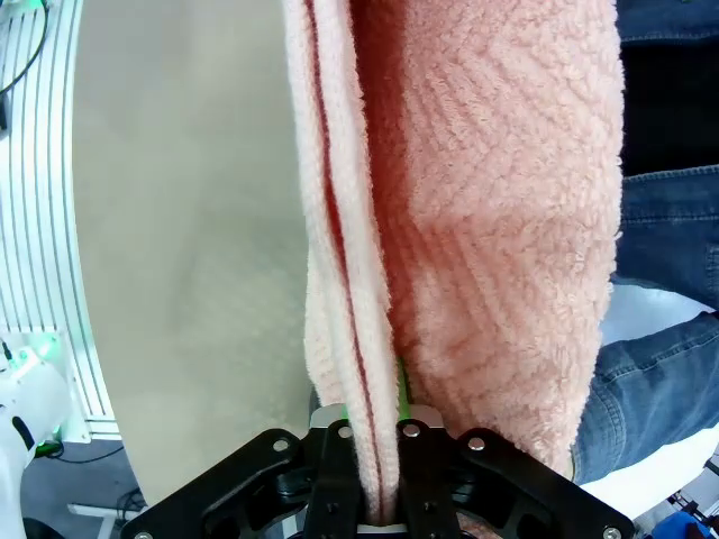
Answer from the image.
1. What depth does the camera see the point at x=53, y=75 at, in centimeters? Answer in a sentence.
In camera coordinates, the point at x=53, y=75 has a depth of 48.1cm.
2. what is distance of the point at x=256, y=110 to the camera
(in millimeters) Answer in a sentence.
The point at x=256, y=110 has a depth from the camera of 460mm.
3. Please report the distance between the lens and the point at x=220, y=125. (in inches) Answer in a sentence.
Along the camera's viewing axis, the point at x=220, y=125 is 17.9in out.
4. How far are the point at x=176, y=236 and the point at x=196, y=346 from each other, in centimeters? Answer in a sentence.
As the crow flies, the point at x=176, y=236 to the point at x=196, y=346 is 15.1cm.
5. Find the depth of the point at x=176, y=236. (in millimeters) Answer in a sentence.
From the lens, the point at x=176, y=236 is about 476mm away.
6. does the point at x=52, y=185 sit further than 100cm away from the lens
No
